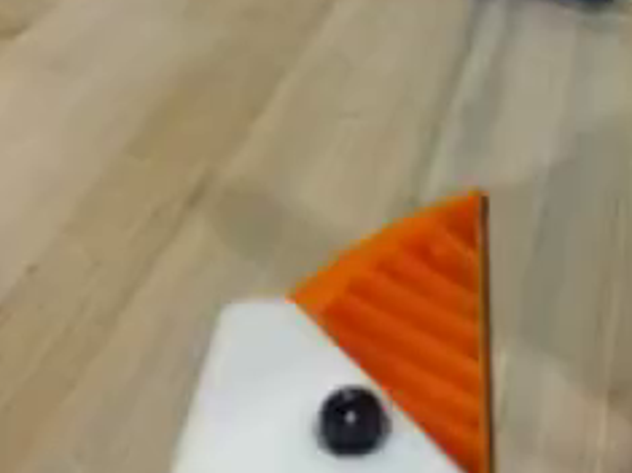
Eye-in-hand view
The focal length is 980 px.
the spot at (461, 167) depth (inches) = 19
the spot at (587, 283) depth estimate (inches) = 16
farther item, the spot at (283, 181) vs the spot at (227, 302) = spot at (283, 181)
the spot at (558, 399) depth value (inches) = 14
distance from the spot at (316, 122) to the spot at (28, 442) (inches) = 8
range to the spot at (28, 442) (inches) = 14
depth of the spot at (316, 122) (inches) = 19
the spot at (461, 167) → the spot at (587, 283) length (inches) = 4
